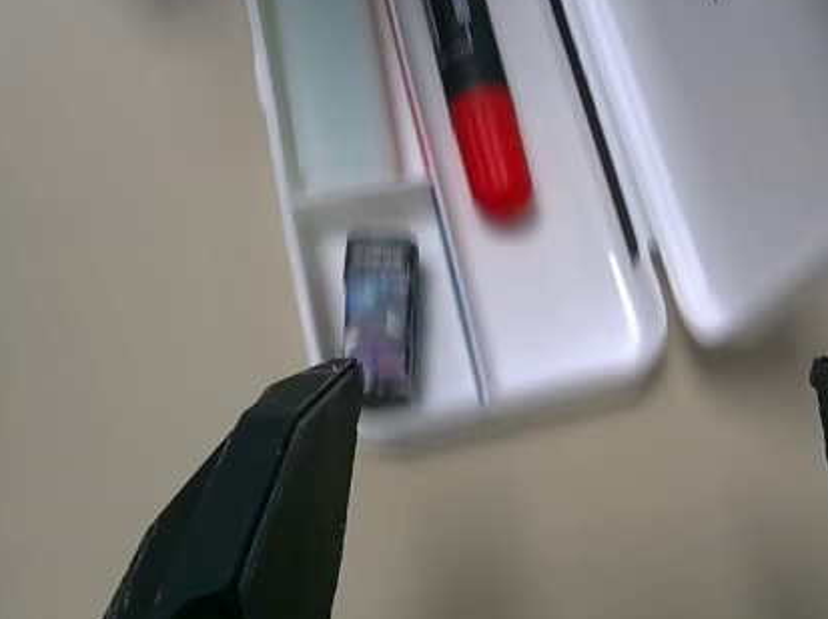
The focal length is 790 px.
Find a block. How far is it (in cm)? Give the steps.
Location: (381, 311)
Endpoints: (380, 237), (380, 407)
Span in the image = 407 - 237 = 170 px
Physical span ≈ 4.1 cm
Distance from the camera = focal length × physical span / span in the image = 790 × 4.1 / 170 = 19.1 cm
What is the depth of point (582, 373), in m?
0.19
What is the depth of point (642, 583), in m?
0.18
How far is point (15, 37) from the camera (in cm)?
21.7
